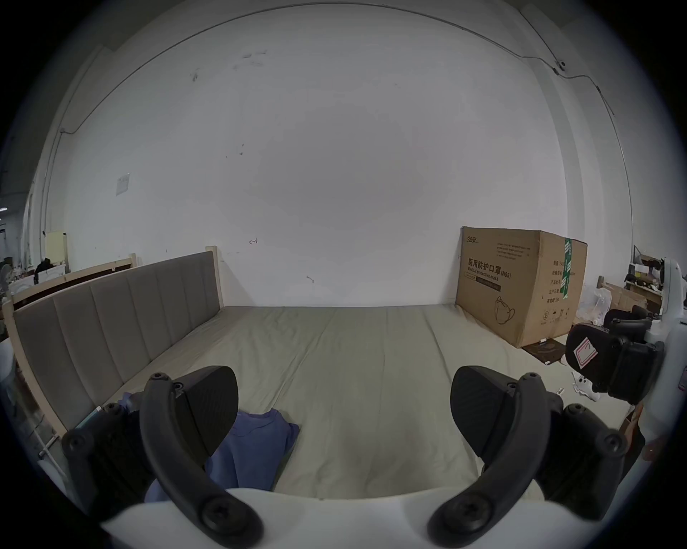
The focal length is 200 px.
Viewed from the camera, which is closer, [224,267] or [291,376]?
[291,376]

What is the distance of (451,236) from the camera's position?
1.12 m

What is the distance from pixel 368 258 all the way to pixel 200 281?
36.52 inches

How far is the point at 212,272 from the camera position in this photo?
1.03 m

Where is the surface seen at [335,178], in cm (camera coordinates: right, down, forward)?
(-4.5, -53.0, 102.7)

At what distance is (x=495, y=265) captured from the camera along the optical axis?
823mm

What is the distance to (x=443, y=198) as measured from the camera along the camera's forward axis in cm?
106.4

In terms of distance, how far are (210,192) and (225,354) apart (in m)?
0.95

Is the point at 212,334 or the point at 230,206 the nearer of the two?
the point at 212,334

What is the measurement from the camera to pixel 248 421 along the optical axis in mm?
371

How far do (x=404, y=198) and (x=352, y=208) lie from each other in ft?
1.00

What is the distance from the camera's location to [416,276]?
116.2 cm

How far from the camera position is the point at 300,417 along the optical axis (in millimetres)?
408

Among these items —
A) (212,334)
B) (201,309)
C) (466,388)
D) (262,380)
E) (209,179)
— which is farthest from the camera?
(209,179)

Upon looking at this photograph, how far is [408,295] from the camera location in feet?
3.89

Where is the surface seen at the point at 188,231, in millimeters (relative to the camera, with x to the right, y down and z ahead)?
(-1004, -285, 1046)

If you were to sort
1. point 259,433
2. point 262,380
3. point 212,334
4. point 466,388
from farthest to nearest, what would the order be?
point 212,334 → point 262,380 → point 259,433 → point 466,388

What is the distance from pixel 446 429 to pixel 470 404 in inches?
17.74

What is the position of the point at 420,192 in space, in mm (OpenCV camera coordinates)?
(438, -477, 1055)

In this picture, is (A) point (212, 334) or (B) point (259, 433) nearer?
(B) point (259, 433)

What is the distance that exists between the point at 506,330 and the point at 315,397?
850 mm

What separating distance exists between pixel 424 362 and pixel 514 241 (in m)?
0.65

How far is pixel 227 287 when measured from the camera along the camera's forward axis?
3.727 feet
